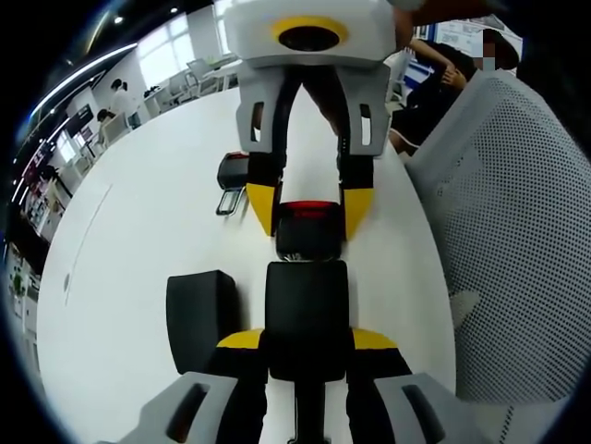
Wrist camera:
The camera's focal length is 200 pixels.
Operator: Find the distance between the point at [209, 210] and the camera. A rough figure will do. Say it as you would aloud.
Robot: nineteen centimetres
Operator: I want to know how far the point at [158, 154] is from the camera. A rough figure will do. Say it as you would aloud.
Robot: twenty-eight centimetres
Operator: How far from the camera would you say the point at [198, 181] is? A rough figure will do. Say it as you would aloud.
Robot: twenty-two centimetres
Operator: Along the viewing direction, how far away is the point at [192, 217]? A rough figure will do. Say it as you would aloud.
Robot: nineteen centimetres
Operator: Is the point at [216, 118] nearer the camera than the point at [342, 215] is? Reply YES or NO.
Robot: NO
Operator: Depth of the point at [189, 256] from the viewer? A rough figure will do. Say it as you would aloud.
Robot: sixteen centimetres
